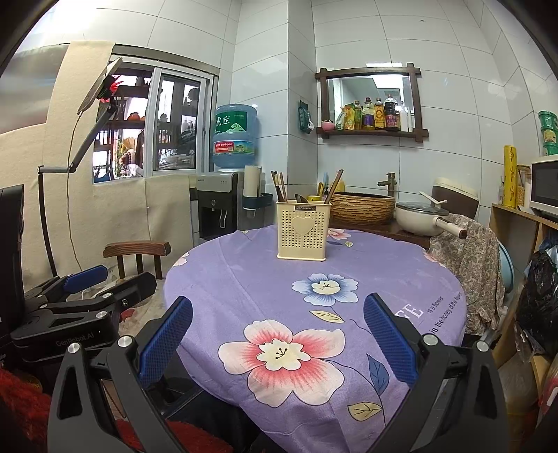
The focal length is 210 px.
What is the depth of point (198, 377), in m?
0.27
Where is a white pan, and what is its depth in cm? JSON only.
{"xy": [422, 214], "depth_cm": 77.6}
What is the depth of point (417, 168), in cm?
111.3
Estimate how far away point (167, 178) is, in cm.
109.5
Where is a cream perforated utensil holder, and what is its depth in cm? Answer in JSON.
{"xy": [302, 230], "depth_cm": 56.2}
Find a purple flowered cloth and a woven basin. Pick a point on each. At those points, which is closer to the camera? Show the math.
Purple flowered cloth: pixel (377, 278), depth: about 45.0 cm
Woven basin: pixel (363, 207), depth: about 98.0 cm
Compare the depths: 45.0 < 98.0
Answer: purple flowered cloth
